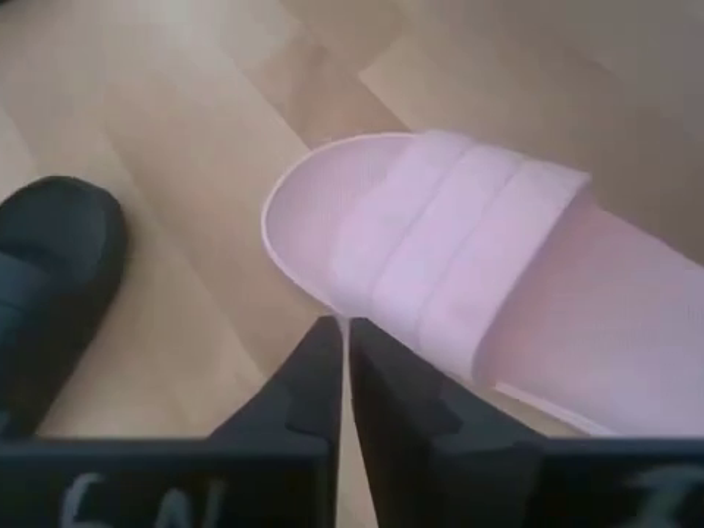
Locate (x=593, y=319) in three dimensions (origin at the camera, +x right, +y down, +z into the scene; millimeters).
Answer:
(96, 22, 199)

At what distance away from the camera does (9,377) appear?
214 millimetres

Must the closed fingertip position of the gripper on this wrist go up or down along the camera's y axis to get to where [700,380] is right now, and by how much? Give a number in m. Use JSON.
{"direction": "down", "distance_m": 0.024}

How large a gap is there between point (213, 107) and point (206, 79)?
2.2cm

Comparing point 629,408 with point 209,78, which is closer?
point 629,408

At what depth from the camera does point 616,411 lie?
0.187 m

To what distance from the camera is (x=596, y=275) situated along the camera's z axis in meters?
0.203

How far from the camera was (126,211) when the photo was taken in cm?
27.9

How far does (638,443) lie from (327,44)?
11.37 inches

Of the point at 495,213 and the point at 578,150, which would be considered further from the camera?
the point at 578,150

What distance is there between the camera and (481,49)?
26.8 centimetres

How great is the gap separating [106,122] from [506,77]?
24.7 centimetres

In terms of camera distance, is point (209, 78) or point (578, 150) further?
point (209, 78)

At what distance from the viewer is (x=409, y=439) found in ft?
0.217

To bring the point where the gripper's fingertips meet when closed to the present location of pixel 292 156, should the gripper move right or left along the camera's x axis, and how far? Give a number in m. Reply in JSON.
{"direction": "left", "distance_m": 0.034}

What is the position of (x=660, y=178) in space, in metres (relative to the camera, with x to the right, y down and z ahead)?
(0.145, -0.041, 0.237)

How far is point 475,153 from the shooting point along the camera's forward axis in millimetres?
203

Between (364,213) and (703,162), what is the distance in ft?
0.537

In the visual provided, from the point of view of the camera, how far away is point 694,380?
0.184 m

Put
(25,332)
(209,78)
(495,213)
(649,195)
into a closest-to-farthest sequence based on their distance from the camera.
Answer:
(495,213), (25,332), (649,195), (209,78)

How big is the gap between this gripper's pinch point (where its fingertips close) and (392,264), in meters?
0.083

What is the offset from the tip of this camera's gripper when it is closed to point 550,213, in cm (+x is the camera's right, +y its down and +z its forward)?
(7.1, -3.6, 6.7)

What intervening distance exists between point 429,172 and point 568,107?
10.2 centimetres

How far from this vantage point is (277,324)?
24.8 cm

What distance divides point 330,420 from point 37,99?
358 millimetres

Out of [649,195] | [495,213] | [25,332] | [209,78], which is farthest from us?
[209,78]

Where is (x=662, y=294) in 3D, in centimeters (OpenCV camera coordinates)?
(11.9, 1.2, 19.5)
